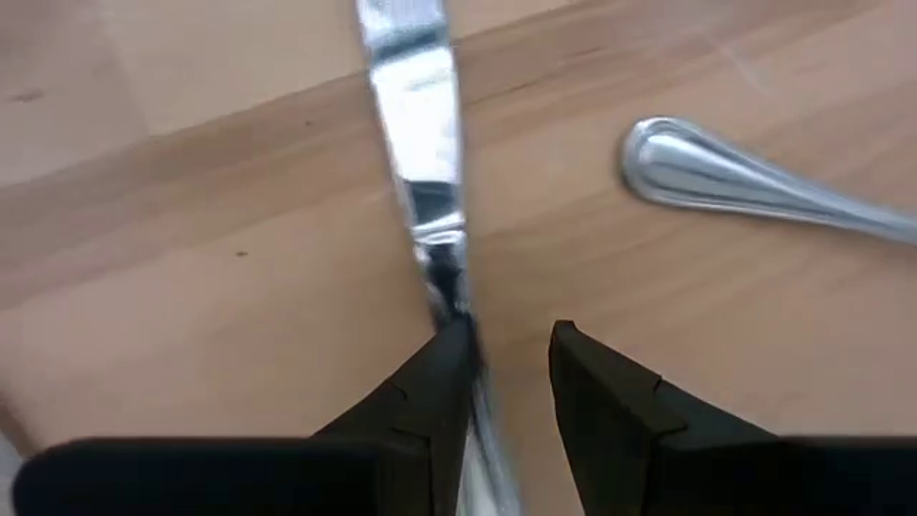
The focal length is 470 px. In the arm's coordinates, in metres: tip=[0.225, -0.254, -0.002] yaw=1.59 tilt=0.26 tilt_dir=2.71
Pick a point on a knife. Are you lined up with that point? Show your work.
Knife: at (417, 131)
Going straight down, the gripper lands at: (497, 333)
Error right in the image ~ -0.020 m
Error up in the image ~ 0.049 m
Image right, in the arm's axes = (cos(yaw), sin(yaw)) = (cos(1.59), sin(1.59)) = (-0.019, 1.000)
Image up, in the arm's axes = (-sin(yaw), cos(yaw)) = (-1.000, -0.019)
Move = error right * image right + error up * image up = -0.020 * (-0.019, 1.000) + 0.049 * (-1.000, -0.019) = (-0.049, -0.021) m
Target = tip + move = (0.225, -0.254) + (-0.049, -0.021) = (0.176, -0.275) m
Distance to move = sqrt((-0.049)**2 + (-0.021)**2) = 0.053 m
Lined up (within 0.02 m)? 0.053 >= 0.02, so no
